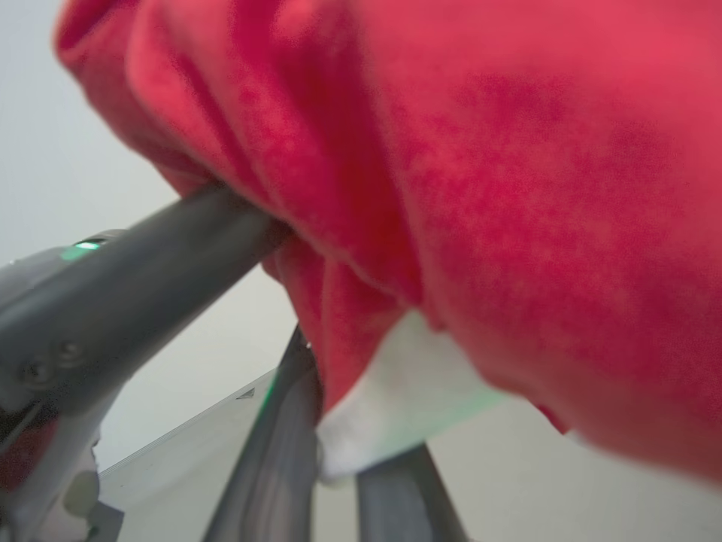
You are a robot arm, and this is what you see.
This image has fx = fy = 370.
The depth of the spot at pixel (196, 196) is 3.1 in.
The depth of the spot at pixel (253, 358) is 32.8 in.
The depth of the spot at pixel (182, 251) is 2.9 in.
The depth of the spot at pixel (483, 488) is 24.9 in.
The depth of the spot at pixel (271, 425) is 2.6 in.
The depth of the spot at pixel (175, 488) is 26.5 in.
